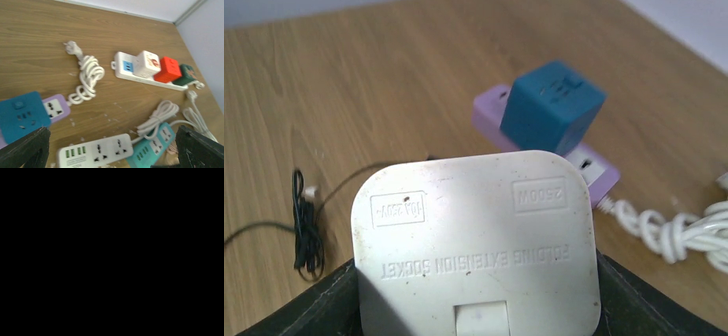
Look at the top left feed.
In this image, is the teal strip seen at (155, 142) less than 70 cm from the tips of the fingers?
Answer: Yes.
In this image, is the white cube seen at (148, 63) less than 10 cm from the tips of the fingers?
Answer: No.
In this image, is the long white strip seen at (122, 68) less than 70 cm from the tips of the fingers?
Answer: Yes.
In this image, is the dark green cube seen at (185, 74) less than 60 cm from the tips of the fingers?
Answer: Yes.
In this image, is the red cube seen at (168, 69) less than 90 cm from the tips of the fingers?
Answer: Yes.
